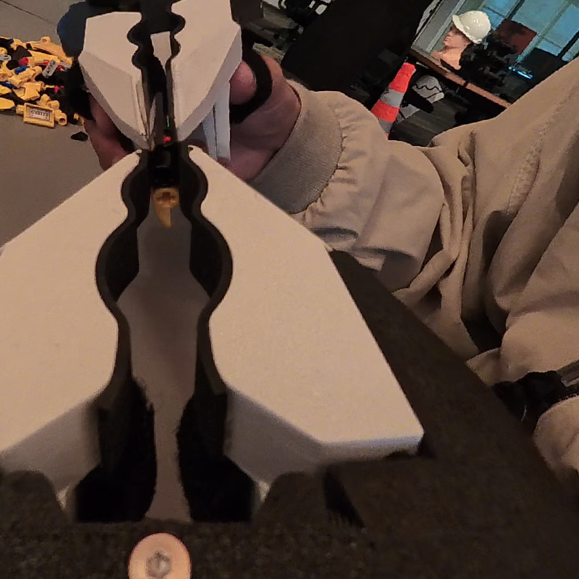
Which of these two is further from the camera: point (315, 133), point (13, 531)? Point (315, 133).
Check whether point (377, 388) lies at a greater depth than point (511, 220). No.
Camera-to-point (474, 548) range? 66 mm.
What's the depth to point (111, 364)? 73 mm.
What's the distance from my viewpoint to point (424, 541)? 65 mm.
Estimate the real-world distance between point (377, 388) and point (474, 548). 20 mm.
